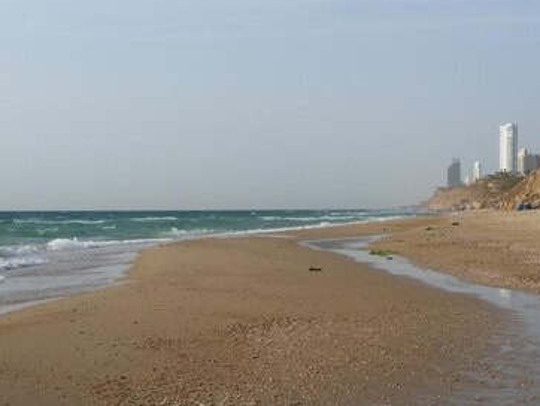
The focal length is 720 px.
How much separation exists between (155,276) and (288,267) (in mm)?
4064

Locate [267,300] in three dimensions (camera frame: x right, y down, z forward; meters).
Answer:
(-0.04, 1.93, 14.03)

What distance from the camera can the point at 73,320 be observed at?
39.5 feet

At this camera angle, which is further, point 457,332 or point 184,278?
point 184,278

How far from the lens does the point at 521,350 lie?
9.04 metres

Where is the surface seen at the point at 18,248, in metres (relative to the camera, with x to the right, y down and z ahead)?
(-12.34, 2.27, 35.66)

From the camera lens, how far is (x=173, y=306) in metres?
13.3

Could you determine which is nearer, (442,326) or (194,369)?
(194,369)

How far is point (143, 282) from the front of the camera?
17.8 meters

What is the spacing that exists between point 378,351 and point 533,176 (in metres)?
75.2

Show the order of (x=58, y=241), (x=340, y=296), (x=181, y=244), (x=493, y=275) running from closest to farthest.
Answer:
(x=340, y=296), (x=493, y=275), (x=181, y=244), (x=58, y=241)

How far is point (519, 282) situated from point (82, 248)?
26.0 m

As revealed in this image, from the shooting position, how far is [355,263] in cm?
2262

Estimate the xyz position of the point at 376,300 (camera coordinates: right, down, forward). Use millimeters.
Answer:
(2056, 1887, 13654)

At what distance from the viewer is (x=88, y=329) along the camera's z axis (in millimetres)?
11118

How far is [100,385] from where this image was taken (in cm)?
773

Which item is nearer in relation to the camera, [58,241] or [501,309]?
[501,309]

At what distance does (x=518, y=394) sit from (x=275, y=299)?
302 inches

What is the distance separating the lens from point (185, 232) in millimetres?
62798

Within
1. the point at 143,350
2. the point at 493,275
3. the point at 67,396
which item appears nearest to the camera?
the point at 67,396

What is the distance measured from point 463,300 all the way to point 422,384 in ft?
20.9

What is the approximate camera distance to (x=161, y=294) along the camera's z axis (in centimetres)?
1516

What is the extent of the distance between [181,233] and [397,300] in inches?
1814
